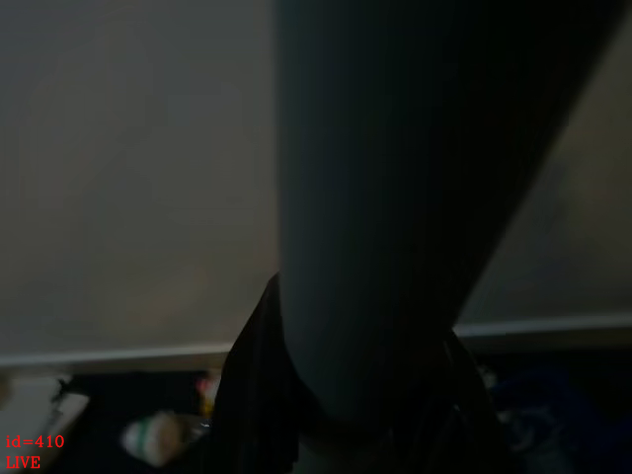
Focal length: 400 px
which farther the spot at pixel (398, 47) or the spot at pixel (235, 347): spot at pixel (235, 347)
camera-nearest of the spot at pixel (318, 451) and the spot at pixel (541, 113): spot at pixel (541, 113)
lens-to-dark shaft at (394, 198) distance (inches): 1.9
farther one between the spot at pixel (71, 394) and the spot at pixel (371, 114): spot at pixel (71, 394)
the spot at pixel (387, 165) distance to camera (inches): 1.8
